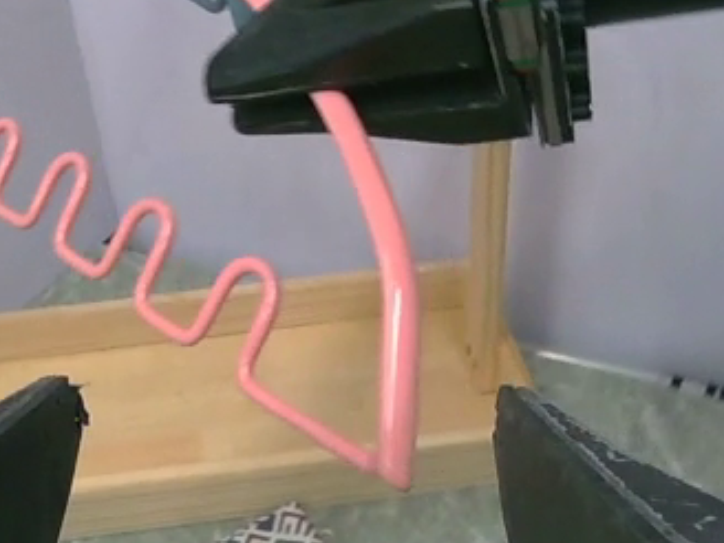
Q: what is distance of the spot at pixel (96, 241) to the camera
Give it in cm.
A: 100.1 cm
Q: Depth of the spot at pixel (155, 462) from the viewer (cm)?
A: 70.2 cm
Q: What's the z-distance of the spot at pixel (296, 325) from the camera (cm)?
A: 83.9 cm
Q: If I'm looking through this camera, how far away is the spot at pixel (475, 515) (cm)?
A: 65.9 cm
